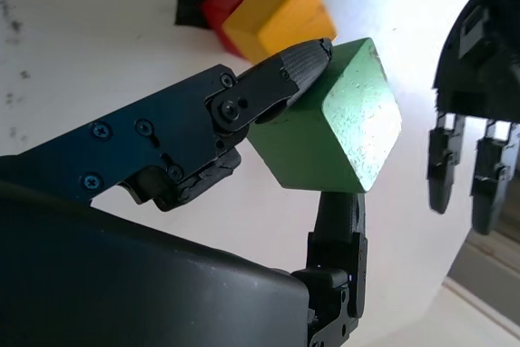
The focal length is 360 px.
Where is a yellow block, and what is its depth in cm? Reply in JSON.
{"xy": [282, 14], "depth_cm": 20.7}
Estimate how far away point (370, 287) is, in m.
0.630
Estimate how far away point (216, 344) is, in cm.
6.8
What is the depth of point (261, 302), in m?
0.078
